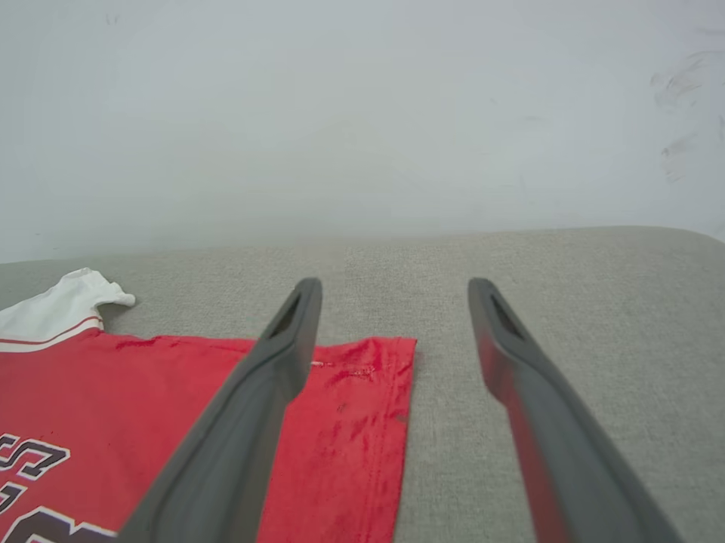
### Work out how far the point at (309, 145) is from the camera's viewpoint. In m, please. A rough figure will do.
About 0.55 meters

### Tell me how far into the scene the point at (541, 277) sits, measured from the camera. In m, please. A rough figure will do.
About 0.32 meters

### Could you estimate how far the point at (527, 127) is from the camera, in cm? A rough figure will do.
About 49 centimeters

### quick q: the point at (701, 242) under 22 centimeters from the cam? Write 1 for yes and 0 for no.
0

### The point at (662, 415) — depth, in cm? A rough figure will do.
About 21 centimeters

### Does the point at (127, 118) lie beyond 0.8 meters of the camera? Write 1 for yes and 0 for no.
0

